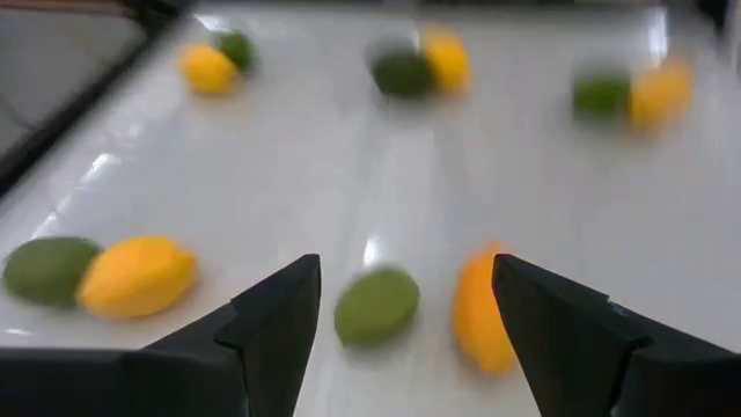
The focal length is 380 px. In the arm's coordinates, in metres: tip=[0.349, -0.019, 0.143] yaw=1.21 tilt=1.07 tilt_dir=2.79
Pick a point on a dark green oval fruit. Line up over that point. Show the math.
Dark green oval fruit: pixel (400, 68)
Spot straight below the gripper: (397, 411)
Offset right in the picture ~ 0.015 m
Offset up in the picture ~ 0.304 m
Picture right, in the arm's axes = (cos(yaw), sin(yaw)) = (cos(1.21), sin(1.21)) = (0.353, 0.936)
Picture up, in the arm's axes = (-sin(yaw), cos(yaw)) = (-0.936, 0.353)
Move = offset right * picture right + offset up * picture up = 0.015 * (0.353, 0.936) + 0.304 * (-0.936, 0.353) = (-0.279, 0.121) m
Goal = tip + move = (0.349, -0.019) + (-0.279, 0.121) = (0.070, 0.102) m
Length of the move = sqrt((-0.279)**2 + 0.121**2) = 0.304 m
Already lined up (within 0.02 m)? 0.304 >= 0.02, so no
